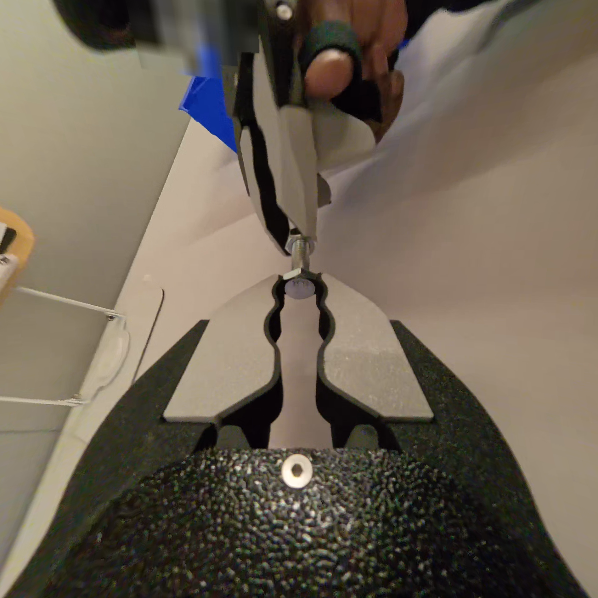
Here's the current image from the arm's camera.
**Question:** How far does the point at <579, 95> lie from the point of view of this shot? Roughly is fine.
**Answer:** 0.15 meters, roughly.

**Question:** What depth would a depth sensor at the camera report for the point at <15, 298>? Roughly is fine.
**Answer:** About 0.40 meters.

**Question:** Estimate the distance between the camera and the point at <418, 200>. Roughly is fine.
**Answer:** 0.19 meters.

